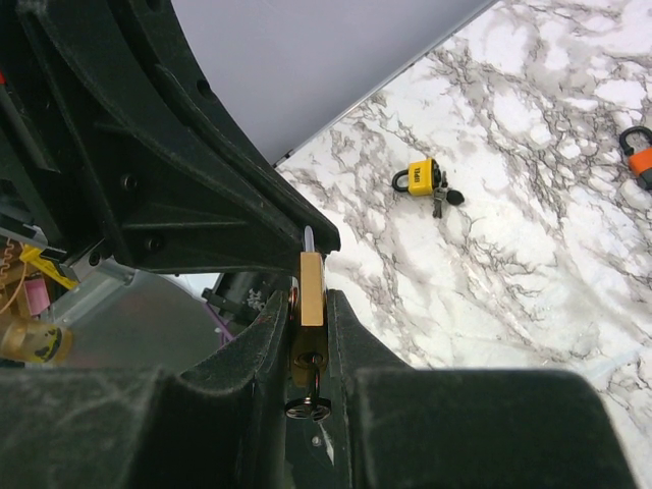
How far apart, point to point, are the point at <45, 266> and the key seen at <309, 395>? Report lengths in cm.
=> ~191.5 cm
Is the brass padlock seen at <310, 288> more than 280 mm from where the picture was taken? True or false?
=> False
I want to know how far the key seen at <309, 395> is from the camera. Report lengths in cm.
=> ~11.6 cm
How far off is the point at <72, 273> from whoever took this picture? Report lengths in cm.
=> ~15.1 cm
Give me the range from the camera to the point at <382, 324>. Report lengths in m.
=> ~0.513 m
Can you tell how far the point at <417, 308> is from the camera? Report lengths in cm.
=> ~50.2 cm
